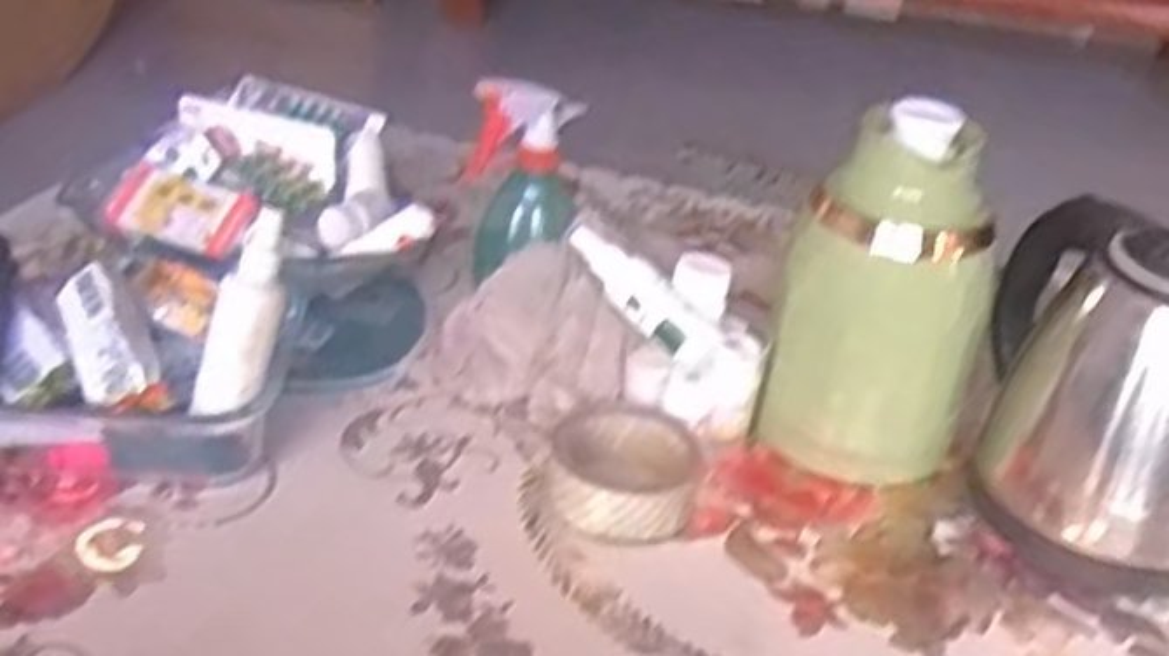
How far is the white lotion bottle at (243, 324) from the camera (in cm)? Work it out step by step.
Edge pixels: (276, 208), (220, 414)
True size: about 12.3 cm
Size in the image = sqrt((276 - 220)^2 + (414 - 208)^2) = 213 px
Focal length: about 1230 px
Depth = focal length * true size / size in the image = 1230 * 12.3 / 213 = 71.0 cm
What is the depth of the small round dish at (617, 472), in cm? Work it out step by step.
Edge pixels: (530, 470), (704, 470)
True size: about 10.6 cm
Size in the image = 704 - 530 = 174 px
Depth = focal length * true size / size in the image = 1230 * 10.6 / 174 = 74.9 cm
